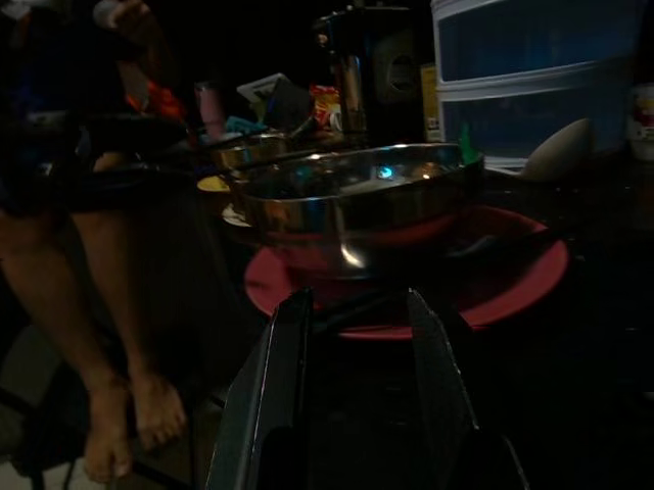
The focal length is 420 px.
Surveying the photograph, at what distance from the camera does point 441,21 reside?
0.530m

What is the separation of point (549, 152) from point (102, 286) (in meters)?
0.862

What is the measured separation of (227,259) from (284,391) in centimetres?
32.3

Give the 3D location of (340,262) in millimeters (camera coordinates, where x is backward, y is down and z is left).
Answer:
(-243, 16, -8)

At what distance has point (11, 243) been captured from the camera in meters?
0.851

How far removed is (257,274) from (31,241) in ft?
2.660

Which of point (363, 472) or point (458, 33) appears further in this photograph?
point (458, 33)

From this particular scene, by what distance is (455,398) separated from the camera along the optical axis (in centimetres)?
7.4

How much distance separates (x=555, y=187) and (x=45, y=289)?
37.34 inches

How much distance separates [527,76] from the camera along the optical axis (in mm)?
451

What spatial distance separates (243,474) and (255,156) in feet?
1.951

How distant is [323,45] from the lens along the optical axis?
2.399 feet

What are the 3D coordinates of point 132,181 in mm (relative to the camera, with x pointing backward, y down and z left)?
(-248, -33, 117)

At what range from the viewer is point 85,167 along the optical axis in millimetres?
242

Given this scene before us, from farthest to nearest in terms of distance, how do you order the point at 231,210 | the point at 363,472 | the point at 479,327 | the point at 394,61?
the point at 394,61
the point at 231,210
the point at 479,327
the point at 363,472

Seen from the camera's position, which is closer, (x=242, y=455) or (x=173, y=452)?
(x=242, y=455)

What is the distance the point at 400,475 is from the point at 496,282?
5.18 inches

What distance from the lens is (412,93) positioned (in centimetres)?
78.9

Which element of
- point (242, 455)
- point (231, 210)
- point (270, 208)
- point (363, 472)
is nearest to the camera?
point (242, 455)

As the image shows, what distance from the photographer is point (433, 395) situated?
0.084 m

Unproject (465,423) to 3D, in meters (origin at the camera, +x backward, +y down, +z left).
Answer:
(-0.068, 0.031, -0.023)

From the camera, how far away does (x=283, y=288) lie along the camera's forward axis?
0.892 ft

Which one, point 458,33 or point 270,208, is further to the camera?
point 458,33
